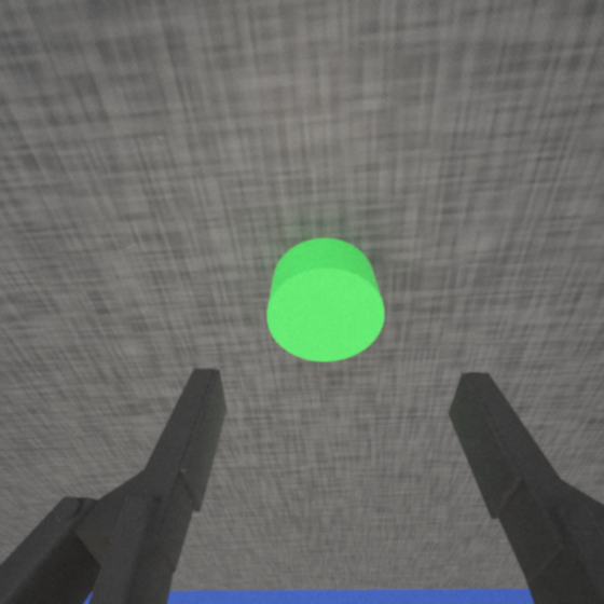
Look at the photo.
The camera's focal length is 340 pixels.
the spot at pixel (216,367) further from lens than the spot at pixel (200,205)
yes
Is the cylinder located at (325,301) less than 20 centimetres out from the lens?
yes
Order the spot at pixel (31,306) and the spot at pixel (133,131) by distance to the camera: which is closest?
the spot at pixel (133,131)
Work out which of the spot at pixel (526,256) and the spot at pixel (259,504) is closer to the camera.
the spot at pixel (526,256)
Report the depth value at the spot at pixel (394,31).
11.6 centimetres
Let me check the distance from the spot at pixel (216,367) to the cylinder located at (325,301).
9.9 centimetres
